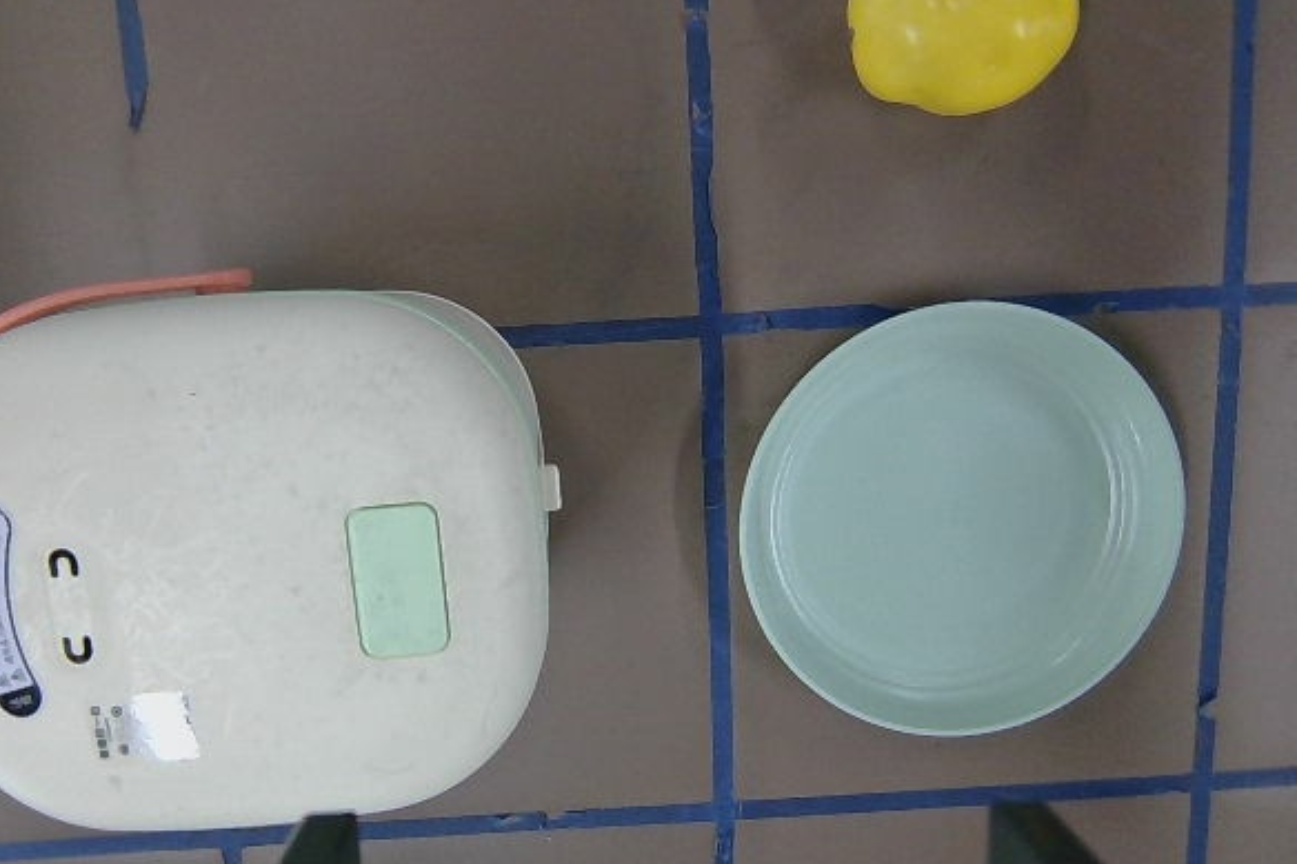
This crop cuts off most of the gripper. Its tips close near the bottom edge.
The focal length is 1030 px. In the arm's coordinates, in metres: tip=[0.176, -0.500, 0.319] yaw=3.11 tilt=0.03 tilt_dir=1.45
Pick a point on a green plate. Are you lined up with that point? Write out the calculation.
Green plate: pixel (964, 511)
Spot straight below the gripper: (620, 494)
Error right in the image: about 0.160 m
Error up in the image: about -0.011 m
Image right, in the arm's axes = (cos(yaw), sin(yaw)) = (cos(3.11), sin(3.11)) = (-1.000, 0.032)
Image up, in the arm's axes = (-sin(yaw), cos(yaw)) = (-0.032, -1.000)
Move = error right * image right + error up * image up = 0.160 * (-1.000, 0.032) + (-0.011) * (-0.032, -1.000) = (-0.160, 0.016) m
New position = tip + move = (0.176, -0.500) + (-0.160, 0.016) = (0.016, -0.484) m
Length of the move = sqrt((-0.160)^2 + 0.016^2) = 0.161 m
Lined up (within 0.02 m)? 0.161 >= 0.02, so no
